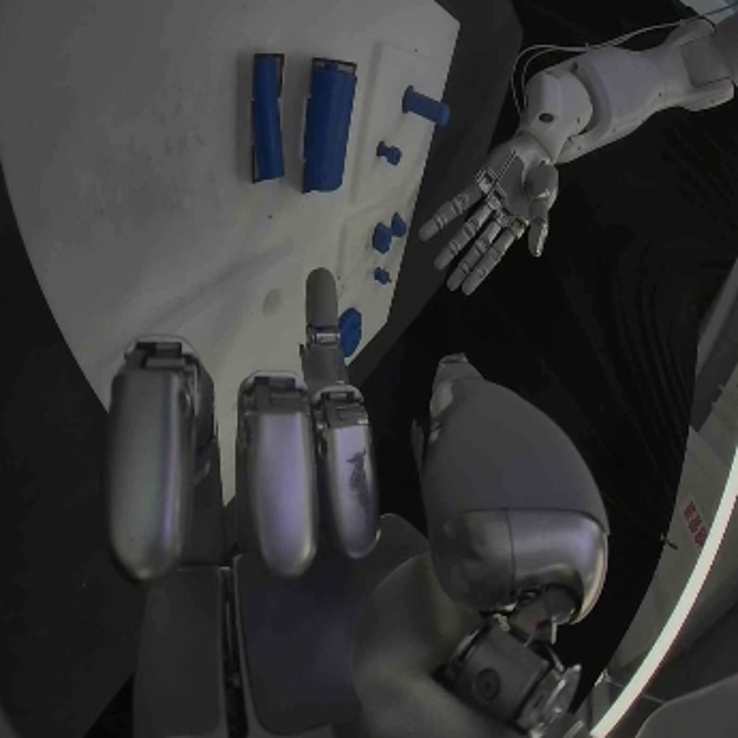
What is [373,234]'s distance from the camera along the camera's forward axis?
13.38 inches

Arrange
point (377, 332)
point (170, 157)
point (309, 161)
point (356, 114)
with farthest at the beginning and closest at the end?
point (377, 332)
point (356, 114)
point (309, 161)
point (170, 157)

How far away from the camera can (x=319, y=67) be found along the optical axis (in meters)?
0.131

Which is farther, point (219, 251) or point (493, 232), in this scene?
point (493, 232)

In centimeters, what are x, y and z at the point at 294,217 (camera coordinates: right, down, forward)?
(-6.0, -9.6, 21.3)

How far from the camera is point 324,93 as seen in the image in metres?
0.137

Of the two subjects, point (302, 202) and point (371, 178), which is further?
point (371, 178)

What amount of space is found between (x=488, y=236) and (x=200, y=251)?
0.313 m

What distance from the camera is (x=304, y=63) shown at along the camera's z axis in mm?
140

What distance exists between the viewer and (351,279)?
351mm

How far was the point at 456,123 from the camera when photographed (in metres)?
0.392

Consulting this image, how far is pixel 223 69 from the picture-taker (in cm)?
11.1

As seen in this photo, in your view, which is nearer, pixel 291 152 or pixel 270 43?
pixel 270 43

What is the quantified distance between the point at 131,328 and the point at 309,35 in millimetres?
178

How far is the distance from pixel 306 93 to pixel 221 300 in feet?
0.427

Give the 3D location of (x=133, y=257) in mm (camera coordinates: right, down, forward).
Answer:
(-129, -47, 122)

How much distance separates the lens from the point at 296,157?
0.598ft

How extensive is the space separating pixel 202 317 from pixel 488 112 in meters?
0.639

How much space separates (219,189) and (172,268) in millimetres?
48

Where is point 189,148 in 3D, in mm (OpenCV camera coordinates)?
(-100, -95, 122)

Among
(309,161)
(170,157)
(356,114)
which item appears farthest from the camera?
(356,114)

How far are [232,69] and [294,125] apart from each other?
0.057m

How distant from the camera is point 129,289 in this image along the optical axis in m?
0.126
